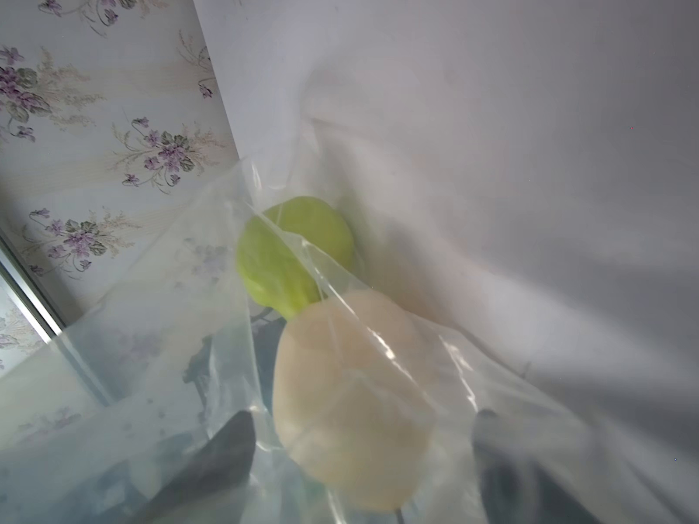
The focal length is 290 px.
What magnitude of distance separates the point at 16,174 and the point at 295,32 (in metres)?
0.58

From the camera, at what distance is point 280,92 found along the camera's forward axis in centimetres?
20.9

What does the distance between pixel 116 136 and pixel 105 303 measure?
0.27 meters

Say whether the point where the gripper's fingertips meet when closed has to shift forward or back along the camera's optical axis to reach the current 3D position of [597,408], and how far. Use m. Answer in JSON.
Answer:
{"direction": "back", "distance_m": 0.023}

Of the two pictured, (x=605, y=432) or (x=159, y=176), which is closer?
(x=605, y=432)

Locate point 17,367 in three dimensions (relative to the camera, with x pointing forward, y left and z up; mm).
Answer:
(528, 577, -172)

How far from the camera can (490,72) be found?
0.222ft

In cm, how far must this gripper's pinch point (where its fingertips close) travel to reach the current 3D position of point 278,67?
20.2

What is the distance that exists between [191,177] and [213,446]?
603 millimetres

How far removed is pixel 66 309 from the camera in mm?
552

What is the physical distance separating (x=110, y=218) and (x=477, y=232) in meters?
0.66

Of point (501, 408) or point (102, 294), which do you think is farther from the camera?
point (102, 294)

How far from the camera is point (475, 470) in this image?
0.10 meters

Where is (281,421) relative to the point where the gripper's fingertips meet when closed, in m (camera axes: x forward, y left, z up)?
(0.004, 0.026, 0.001)

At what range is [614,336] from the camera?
0.06m

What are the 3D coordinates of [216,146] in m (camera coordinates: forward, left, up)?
(0.582, 0.259, 0.211)

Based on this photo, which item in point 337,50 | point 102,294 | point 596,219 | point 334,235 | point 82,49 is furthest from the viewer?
point 102,294

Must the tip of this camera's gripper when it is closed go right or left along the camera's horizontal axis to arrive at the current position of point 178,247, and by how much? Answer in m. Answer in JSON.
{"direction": "left", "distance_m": 0.314}

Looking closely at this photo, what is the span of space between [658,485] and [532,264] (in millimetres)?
53

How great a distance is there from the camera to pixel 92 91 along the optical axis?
477mm

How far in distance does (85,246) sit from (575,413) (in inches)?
27.75

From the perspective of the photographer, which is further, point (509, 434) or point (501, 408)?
point (501, 408)

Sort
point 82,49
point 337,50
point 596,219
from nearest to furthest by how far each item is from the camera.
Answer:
point 596,219, point 337,50, point 82,49

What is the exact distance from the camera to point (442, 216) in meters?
0.10

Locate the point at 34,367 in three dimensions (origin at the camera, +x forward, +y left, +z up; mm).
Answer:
(518, 538, -168)

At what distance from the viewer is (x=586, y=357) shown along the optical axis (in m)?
0.07

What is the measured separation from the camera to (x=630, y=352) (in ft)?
0.20
